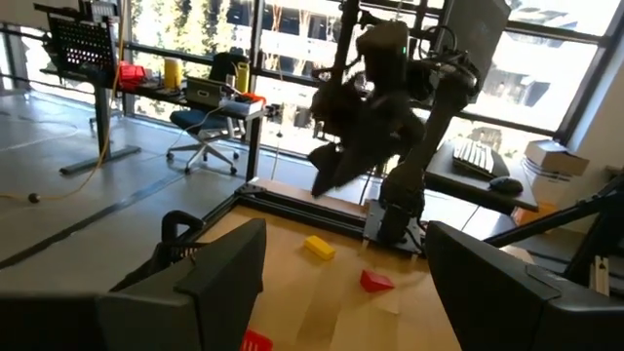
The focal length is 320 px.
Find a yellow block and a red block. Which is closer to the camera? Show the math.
Yellow block: at (319, 248), depth ≈ 63.7 cm
Red block: at (376, 283), depth ≈ 56.3 cm
Depths: 56.3 < 63.7
Closer: red block
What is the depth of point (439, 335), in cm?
49.8
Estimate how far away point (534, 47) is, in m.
2.99
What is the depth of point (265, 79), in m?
3.45
